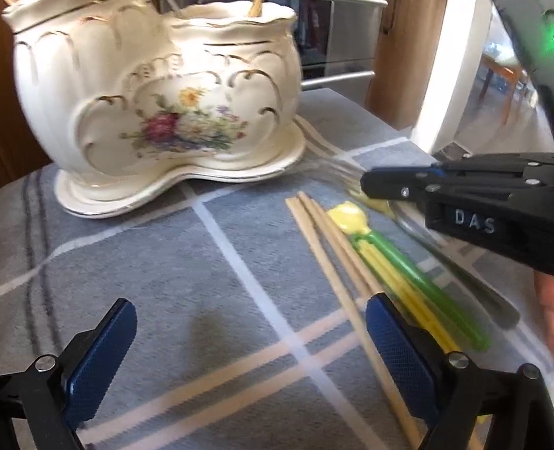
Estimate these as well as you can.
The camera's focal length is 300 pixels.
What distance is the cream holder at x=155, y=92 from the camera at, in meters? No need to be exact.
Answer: 0.13
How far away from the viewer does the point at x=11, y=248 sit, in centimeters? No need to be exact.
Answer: 15
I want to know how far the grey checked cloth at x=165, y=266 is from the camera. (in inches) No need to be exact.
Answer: 6
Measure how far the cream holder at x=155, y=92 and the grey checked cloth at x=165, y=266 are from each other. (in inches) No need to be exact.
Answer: 4
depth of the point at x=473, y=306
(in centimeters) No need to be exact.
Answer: 16
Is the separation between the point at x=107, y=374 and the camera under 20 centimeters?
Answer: yep
